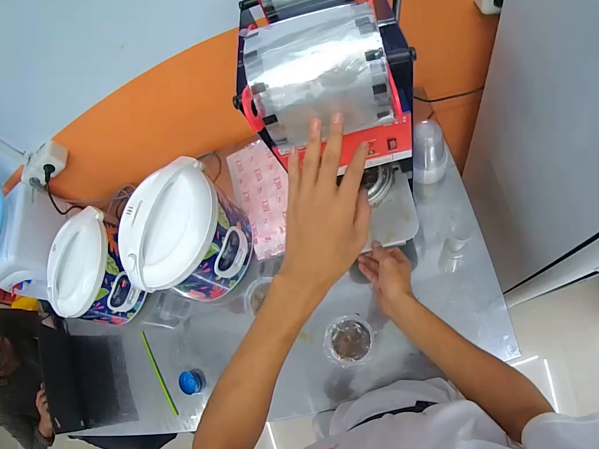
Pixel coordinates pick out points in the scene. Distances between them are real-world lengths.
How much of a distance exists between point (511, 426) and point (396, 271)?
0.28 metres

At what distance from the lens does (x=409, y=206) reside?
595 mm

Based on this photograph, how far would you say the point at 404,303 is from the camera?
1.583 ft

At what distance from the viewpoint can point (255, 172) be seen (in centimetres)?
87.0

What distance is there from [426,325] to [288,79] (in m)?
0.37

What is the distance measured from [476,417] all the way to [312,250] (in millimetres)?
277

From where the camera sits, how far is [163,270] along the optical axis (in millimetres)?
618

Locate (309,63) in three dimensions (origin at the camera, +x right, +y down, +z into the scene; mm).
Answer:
(2, -157, 320)

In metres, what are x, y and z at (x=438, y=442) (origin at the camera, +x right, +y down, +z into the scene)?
(0.121, 0.206, 0.266)

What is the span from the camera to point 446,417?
320 millimetres

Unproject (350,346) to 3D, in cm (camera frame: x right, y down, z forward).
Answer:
(8.4, 21.3, 58.9)

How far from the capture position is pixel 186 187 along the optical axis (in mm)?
644

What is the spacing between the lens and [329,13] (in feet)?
1.05

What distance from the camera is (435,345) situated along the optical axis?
16.96 inches

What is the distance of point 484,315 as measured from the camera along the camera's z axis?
1.983 ft
